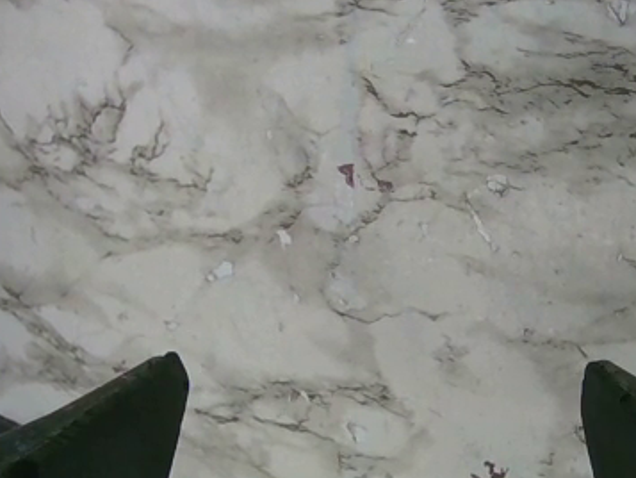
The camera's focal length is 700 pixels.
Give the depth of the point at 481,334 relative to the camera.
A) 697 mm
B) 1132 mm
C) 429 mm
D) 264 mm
D
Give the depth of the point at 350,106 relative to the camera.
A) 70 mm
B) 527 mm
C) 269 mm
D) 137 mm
C
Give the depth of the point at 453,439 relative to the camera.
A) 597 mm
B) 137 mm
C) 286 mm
C
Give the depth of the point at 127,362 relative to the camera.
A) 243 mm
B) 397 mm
B
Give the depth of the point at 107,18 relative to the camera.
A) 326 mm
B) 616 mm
A
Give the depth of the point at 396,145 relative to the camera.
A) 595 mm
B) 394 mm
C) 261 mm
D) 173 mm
C
